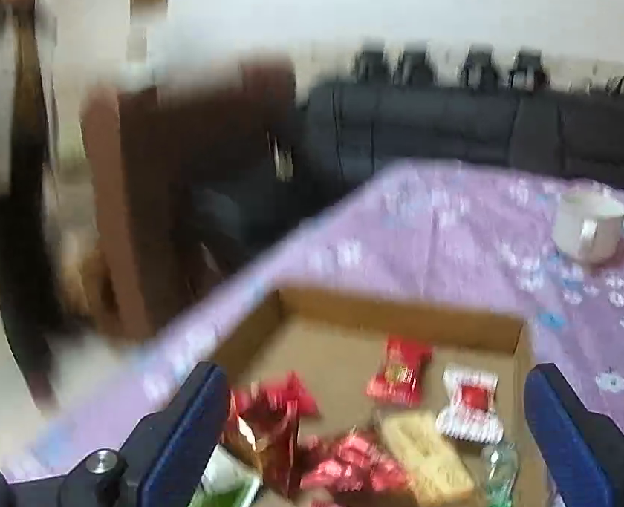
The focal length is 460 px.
| distance between the surface at (468, 18) and the surface at (192, 253) | 1.33 m |
| the surface at (193, 39) depth estimate | 2.09 m |
| viewer distance to the surface at (72, 361) | 1.47 m |
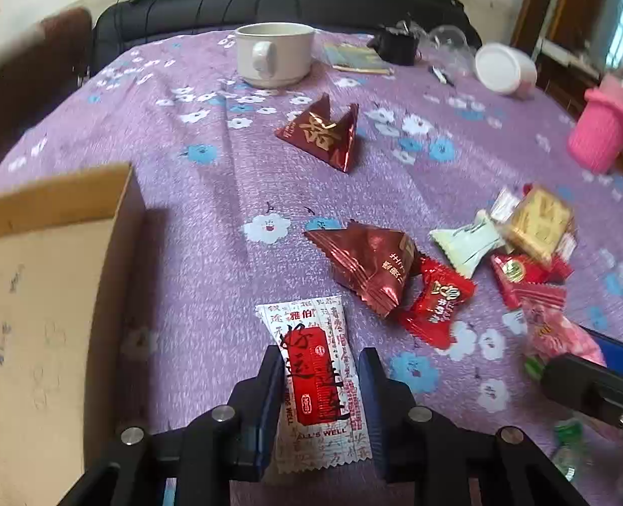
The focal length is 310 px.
| distance between the surface at (97, 193) and the surface at (254, 31) | 0.26 m |
| the surface at (486, 480) depth estimate | 0.06 m |
| viewer distance to the surface at (287, 73) | 0.28 m |
